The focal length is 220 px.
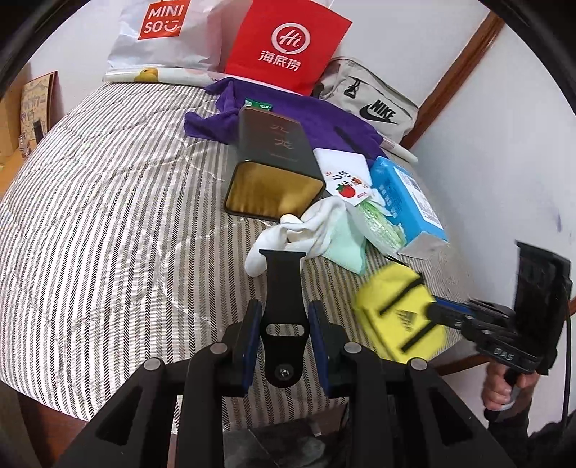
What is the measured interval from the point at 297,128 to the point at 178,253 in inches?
7.20

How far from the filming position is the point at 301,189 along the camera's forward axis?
0.185 m

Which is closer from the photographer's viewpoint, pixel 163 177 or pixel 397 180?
pixel 163 177

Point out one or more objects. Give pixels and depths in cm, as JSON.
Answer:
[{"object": "purple cloth", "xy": [309, 114], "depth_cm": 40.9}, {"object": "grey-and-white striped quilted spread", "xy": [107, 230], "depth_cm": 13.9}, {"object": "blue tissue pack", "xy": [407, 197], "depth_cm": 26.7}, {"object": "pale green cloth", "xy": [345, 248], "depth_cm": 22.1}, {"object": "white sock", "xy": [288, 237], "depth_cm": 16.5}]

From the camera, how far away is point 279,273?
0.135m

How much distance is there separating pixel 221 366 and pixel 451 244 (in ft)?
1.876

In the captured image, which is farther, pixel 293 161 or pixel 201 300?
pixel 293 161

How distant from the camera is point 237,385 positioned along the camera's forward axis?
66 millimetres

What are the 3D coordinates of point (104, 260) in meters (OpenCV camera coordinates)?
(-0.137, 0.008, 0.127)

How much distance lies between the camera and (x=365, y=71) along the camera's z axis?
414 mm

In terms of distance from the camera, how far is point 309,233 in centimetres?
17.0

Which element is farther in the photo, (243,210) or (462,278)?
(462,278)

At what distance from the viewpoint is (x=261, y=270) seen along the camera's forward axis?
17.0 cm

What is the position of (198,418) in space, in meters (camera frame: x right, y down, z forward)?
(-0.024, 0.047, 0.045)

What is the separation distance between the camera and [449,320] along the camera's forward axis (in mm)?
157

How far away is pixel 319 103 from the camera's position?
15.89 inches

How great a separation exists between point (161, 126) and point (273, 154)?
19.3 cm

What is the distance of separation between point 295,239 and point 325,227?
29 mm
